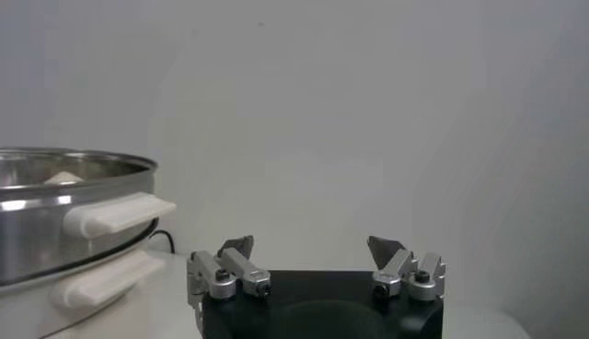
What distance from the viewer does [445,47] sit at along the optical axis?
0.480 meters

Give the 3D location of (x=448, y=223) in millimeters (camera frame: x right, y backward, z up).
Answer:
(256, -510, -89)

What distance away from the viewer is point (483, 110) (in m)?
0.477

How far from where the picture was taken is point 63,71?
2.122 ft

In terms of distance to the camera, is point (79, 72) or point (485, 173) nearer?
point (485, 173)

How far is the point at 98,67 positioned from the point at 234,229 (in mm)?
444

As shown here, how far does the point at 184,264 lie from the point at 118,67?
42.5cm

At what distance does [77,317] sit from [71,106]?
557mm

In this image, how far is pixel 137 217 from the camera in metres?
0.263

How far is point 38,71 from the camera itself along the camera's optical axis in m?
0.660

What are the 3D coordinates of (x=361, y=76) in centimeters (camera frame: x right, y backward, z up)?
(10.8, -51.3, 16.0)

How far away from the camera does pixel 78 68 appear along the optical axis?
0.638 metres

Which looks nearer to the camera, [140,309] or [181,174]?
[140,309]

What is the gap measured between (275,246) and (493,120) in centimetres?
43.5

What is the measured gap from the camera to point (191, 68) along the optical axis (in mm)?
584

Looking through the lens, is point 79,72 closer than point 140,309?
No

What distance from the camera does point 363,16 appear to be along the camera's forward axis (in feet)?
1.656
